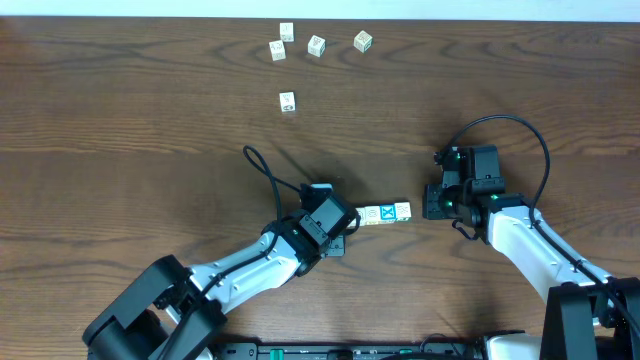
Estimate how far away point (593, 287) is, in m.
0.460
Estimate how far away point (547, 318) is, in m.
0.467
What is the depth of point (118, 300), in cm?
44.9
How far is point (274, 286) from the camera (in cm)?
60.6
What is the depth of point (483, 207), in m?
0.639
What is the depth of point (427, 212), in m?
0.808
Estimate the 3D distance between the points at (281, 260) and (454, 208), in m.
0.336
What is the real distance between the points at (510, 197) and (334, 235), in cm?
26.2
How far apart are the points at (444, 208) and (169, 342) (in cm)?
52.3
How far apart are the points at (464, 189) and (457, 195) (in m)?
0.015
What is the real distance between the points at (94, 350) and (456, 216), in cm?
56.8
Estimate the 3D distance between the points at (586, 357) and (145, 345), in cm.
42.5
